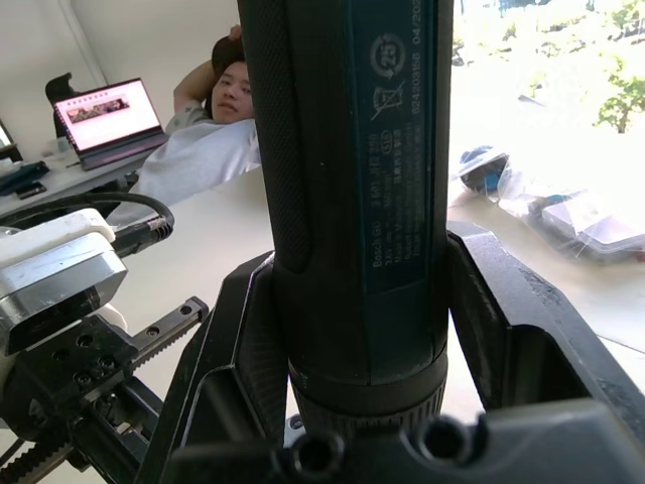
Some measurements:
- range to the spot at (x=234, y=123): 97.2 centimetres
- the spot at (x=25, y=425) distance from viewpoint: 16.5 centimetres
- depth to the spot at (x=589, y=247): 31.9 centimetres
